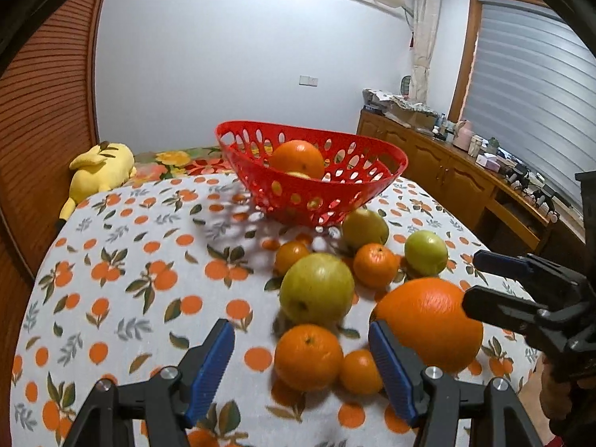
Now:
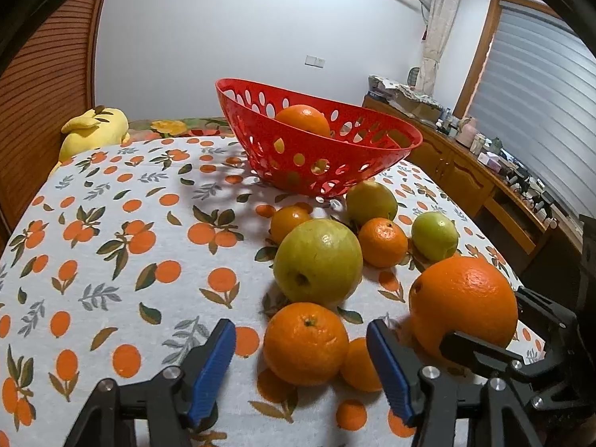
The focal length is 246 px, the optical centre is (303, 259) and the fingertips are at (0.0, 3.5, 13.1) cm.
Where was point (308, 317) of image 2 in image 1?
[308, 336]
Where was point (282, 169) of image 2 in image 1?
[282, 207]
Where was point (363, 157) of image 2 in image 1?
[353, 190]
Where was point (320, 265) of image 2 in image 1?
[315, 295]
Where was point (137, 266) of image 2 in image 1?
[163, 301]
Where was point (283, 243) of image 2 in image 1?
[285, 277]
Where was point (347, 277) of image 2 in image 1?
[338, 303]
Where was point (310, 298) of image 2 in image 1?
[310, 321]
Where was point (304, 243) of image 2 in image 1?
[301, 278]
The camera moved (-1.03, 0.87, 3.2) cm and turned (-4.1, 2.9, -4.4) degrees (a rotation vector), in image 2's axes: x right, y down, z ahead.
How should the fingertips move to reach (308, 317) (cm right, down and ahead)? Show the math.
Same point in image 1: (308, 336)
Lens distortion: small
Corrected for the turn = (308, 336) rotated by (4.1, -2.9, 4.4) degrees = (290, 317)
Parallax in x = 290 − 308 = -18 px
Pixels from centre = 290 − 303 = -13 px
Depth = (focal length × move right − pixels from centre × move ahead) ÷ parallax = (246 × (-1.03) − (-13) × 3.2) ÷ (-18) = (-253.38 − (-41.6)) ÷ (-18) = -211.78 ÷ (-18) = 11.8 cm
Right of the camera = (x − centre x) × depth ÷ focal length = (308 − 303) × 11.8 ÷ 246 = 0.2 cm
Down from the camera = (y − centre y) × depth ÷ focal length = (317 − 259) × 11.8 ÷ 246 = 2.8 cm
Offset = (right, down, depth) − fingertips = (0.2, 2.8, 11.8) − (0.0, 3.5, 13.1) = (0.2, -0.7, -1.3) cm
Between the fingers? maybe
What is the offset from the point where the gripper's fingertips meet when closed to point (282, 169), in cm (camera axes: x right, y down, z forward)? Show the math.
Same point in image 1: (282, 207)
Lens distortion: too large to triangulate
Depth by eye ≈ 22.2 cm
Right of the camera ≈ -2.0 cm
Down from the camera ≈ -8.6 cm
Offset = (right, down, depth) − fingertips = (-2.0, -8.6, 22.2) − (0.0, 3.5, 13.1) = (-2.0, -12.1, 9.1) cm
Between the fingers? no
